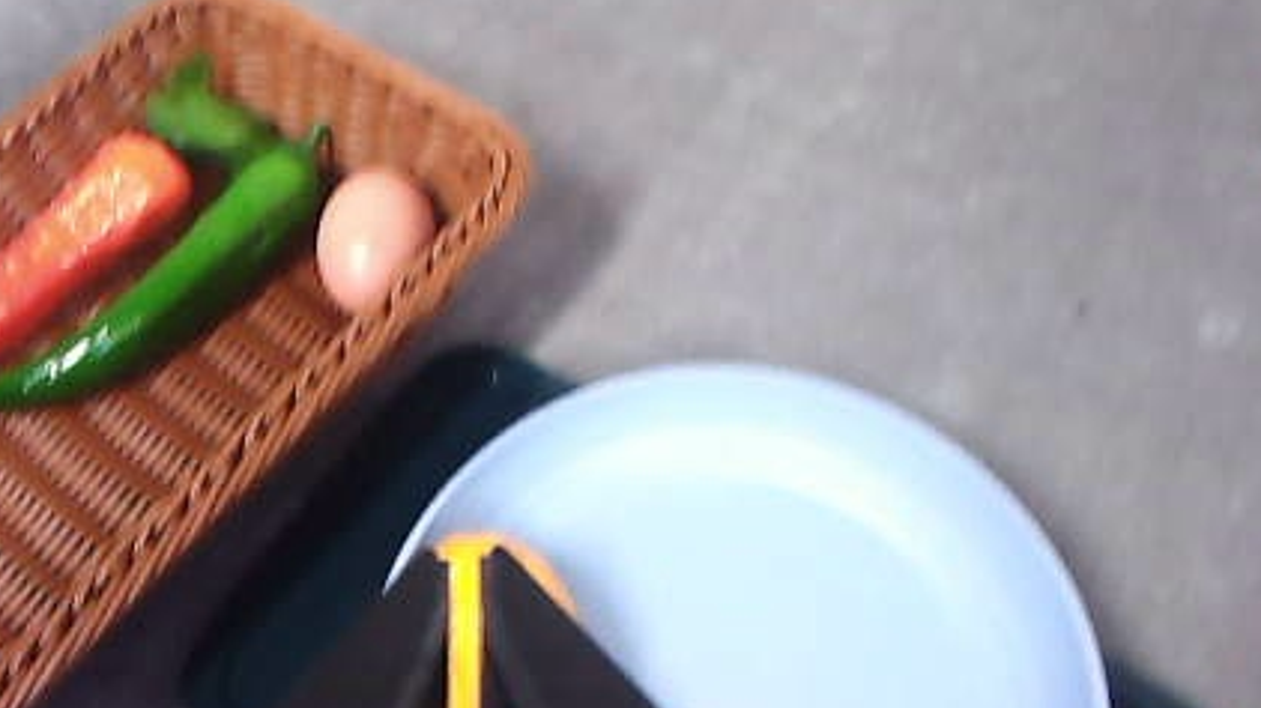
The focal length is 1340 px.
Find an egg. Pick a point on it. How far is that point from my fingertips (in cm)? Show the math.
Where the fingertips would meet: pixel (467, 588), depth ≈ 12.3 cm
Egg: pixel (375, 237), depth ≈ 45.9 cm
Ahead = object depth - fingertip depth = 45.9 - 12.3 = 33.6 cm
Right of the fingertips ≈ -2.9 cm
Down from the fingertips ≈ -3.9 cm
Distance = √(ahead² + right² + down²) = √(33.6² + (-2.9)² + (-3.9)²) = 33.9 cm
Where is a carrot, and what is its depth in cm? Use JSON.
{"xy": [37, 270], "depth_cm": 49.0}
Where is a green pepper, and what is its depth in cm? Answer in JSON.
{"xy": [150, 282], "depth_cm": 47.5}
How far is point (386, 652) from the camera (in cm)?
9.8
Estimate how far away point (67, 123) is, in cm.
52.3
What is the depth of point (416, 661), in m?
0.10
